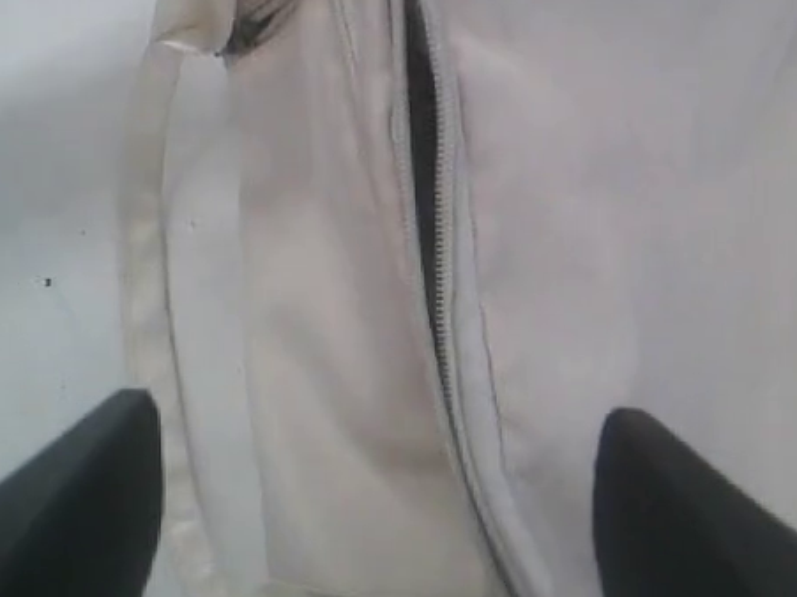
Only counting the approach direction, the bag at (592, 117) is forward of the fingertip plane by 0.167 meters.
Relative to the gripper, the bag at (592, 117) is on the right.
